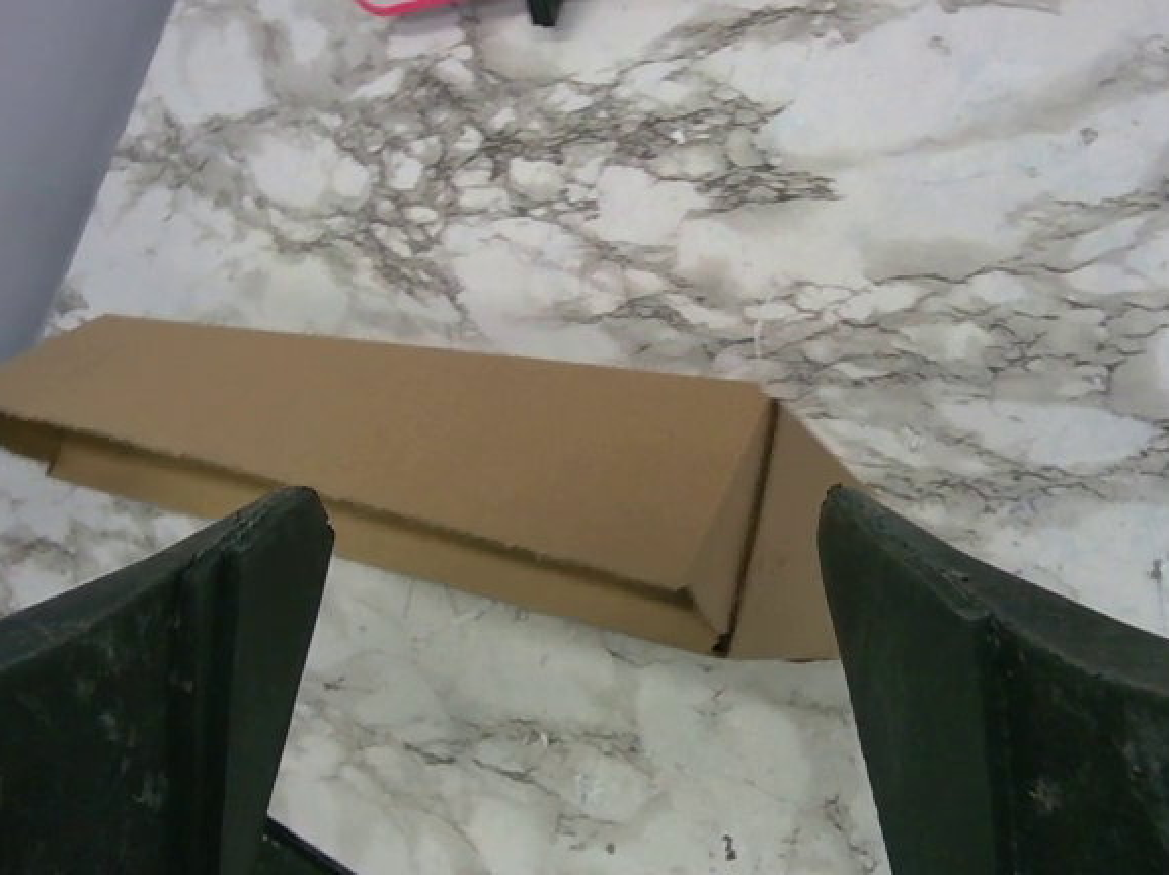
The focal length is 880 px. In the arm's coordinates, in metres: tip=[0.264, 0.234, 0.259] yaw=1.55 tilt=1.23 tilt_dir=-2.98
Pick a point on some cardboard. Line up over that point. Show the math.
Cardboard: pixel (592, 491)
Spot straight below the gripper: (656, 536)
Error right in the picture ≈ -0.017 m
Error up in the picture ≈ 0.013 m
Picture right, in the arm's axes = (cos(yaw), sin(yaw)) = (cos(1.55), sin(1.55)) = (0.021, 1.000)
Picture up, in the arm's axes = (-sin(yaw), cos(yaw)) = (-1.000, 0.021)
Move = error right · picture right + error up · picture up = -0.017 · (0.021, 1.000) + 0.013 · (-1.000, 0.021) = (-0.013, -0.017) m
Goal = tip + move = (0.264, 0.234) + (-0.013, -0.017) = (0.251, 0.217) m
Length of the move = √((-0.013)² + (-0.017)²) = 0.021 m
Lined up already (within 0.02 m)? 0.021 ≥ 0.02, so no
